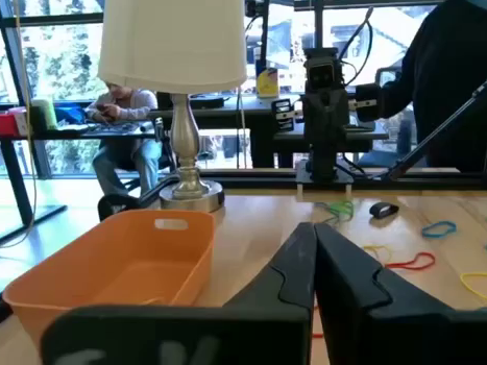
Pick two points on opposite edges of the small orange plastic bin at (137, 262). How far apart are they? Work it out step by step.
True size ~ 21.9 cm
Edges: (6, 301), (212, 242)
Size in pixels = sqrt((212 - 6)**2 + (301 - 242)**2) = 214 px
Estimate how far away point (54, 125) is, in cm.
240.2
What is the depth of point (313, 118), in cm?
56.3
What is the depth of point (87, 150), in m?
3.528
